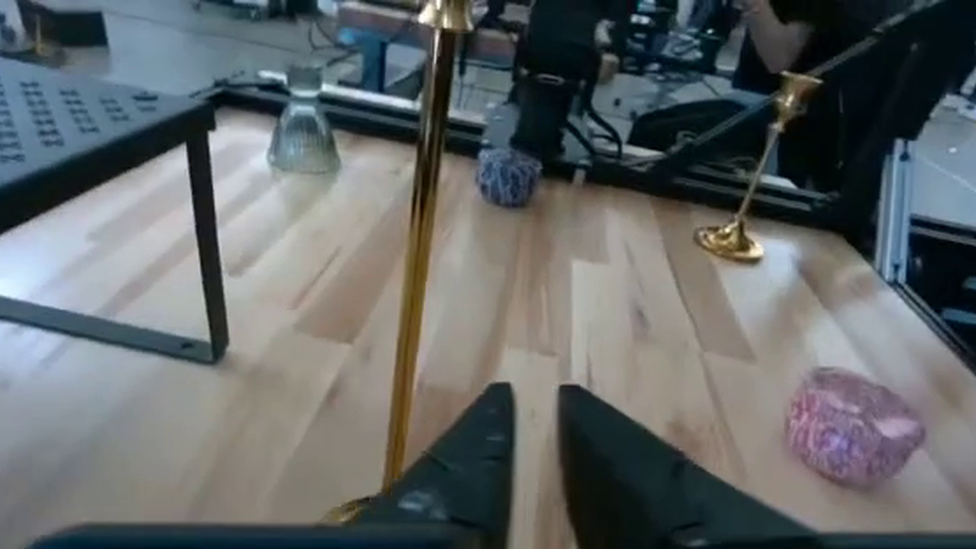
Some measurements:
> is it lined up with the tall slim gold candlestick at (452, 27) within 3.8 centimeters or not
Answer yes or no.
No.
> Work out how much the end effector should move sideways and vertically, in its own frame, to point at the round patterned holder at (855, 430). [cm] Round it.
Right by 18 centimeters / down by 10 centimeters.
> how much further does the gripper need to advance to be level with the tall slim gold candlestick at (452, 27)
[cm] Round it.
3 centimeters.
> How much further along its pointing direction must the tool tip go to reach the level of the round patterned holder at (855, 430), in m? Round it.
0.16 meters.
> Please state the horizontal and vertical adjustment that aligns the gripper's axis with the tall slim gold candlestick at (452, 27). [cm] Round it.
Left by 2 centimeters / up by 7 centimeters.
